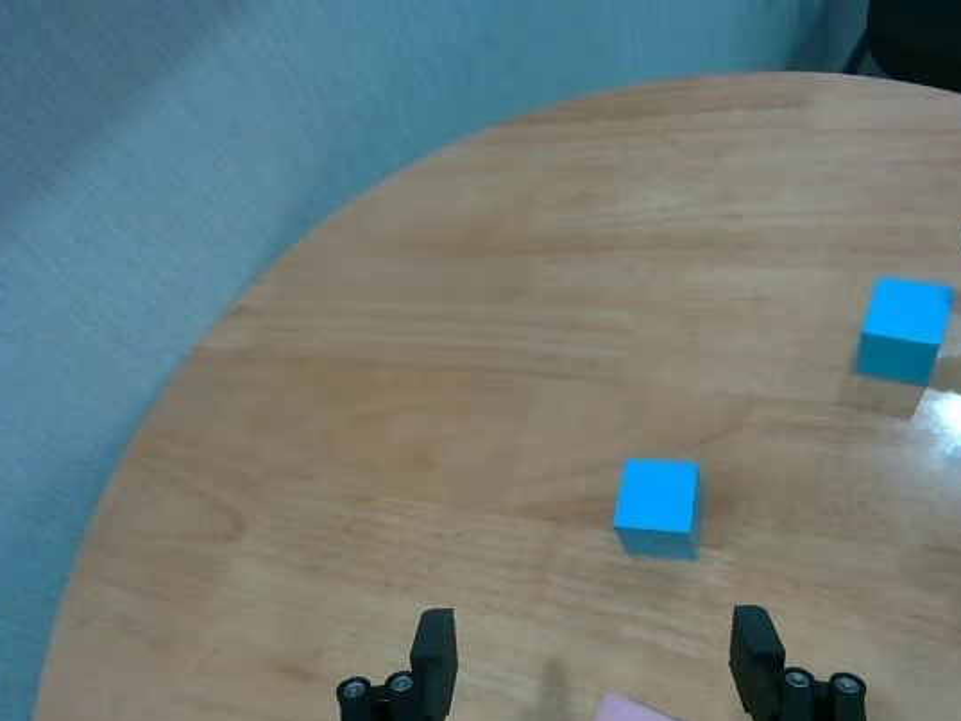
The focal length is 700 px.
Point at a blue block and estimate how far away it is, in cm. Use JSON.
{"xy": [657, 500], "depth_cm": 27.5}
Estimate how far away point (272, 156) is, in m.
0.452
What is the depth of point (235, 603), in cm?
34.2
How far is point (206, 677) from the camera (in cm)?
32.6
